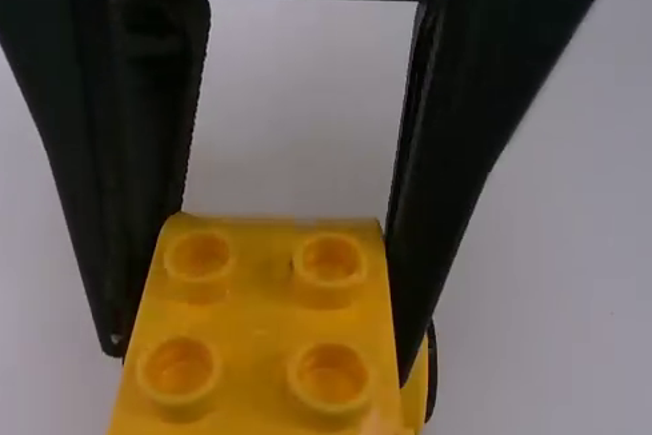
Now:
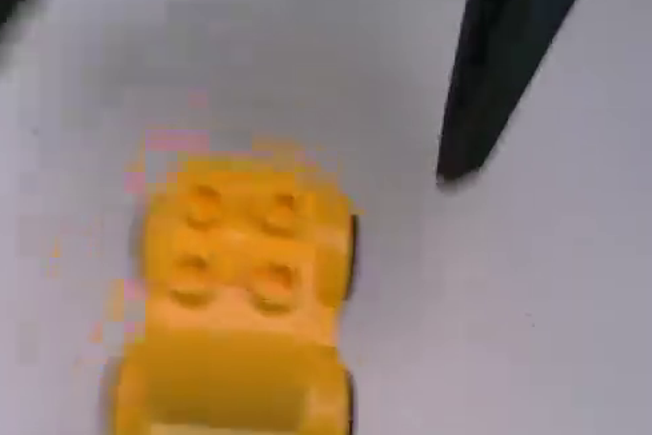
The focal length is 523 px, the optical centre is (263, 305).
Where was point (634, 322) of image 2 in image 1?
out of view
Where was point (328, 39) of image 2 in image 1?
[338, 131]
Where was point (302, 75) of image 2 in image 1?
[314, 168]
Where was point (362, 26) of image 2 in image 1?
[371, 115]
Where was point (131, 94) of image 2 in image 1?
hidden
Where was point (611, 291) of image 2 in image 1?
out of view
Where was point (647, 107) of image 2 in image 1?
out of view
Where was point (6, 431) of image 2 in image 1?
out of view
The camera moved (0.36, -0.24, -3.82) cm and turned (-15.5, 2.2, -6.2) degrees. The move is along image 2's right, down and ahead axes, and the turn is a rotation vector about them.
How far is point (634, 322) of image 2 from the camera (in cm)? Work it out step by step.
In image 1: out of view, so can't triangulate
Depth by eye ≈ 15.8 cm
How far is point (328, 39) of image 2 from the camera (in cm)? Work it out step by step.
In image 1: (338, 131)
Lens distortion: small
Corrected for the turn = (338, 131) rotated by (15.5, -2.2, 6.2) degrees = (356, -35)
Parallax in y = -35 - 39 = -74 px
Pixels from centre = -35 - 305 = -340 px
Depth = (focal length × move down - pixels from centre × move ahead) / parallax = (523 × (-0.24) - (-340) × (-3.82)) / (-74) = (-125.52 - 1298.8) / (-74) = -1424.32 / (-74) = 19.2 cm
